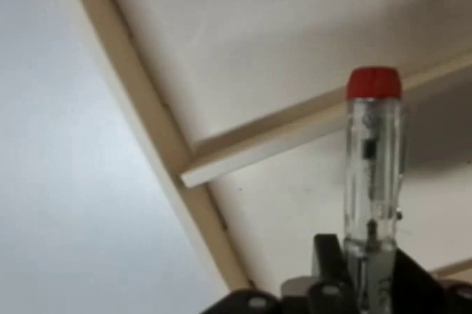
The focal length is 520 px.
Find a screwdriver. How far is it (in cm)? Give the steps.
Pixel: (374, 102)
Opposite edges: (344, 198), (398, 199)
Size in the image = √((398 - 344)² + (199 - 198)²) = 54 px
True size ≈ 1.5 cm
Distance = focal length × true size / size in the image = 520 × 1.5 / 54 = 14.4 cm
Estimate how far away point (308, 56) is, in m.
0.198
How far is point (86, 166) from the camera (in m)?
0.230
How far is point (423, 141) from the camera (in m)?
0.207
